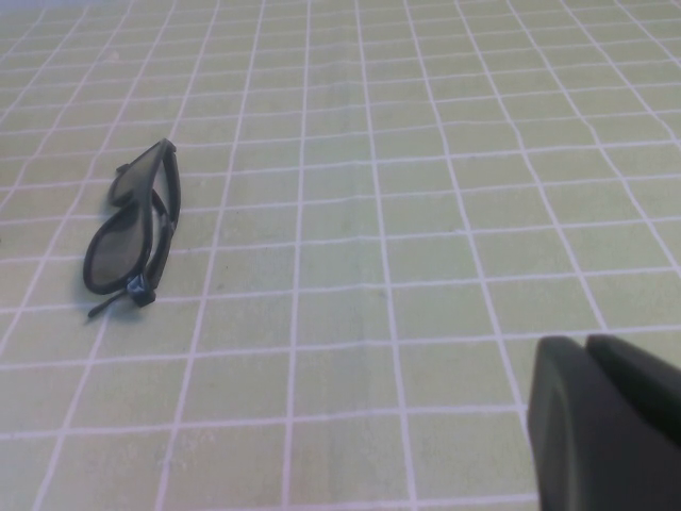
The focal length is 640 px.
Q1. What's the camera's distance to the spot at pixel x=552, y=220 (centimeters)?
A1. 38.8 cm

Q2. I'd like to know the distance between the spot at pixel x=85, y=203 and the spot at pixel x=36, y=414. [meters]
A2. 0.175 m

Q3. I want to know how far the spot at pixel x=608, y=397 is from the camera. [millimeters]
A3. 91 mm

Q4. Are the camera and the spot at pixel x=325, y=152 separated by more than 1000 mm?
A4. no

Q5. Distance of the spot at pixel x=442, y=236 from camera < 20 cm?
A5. no

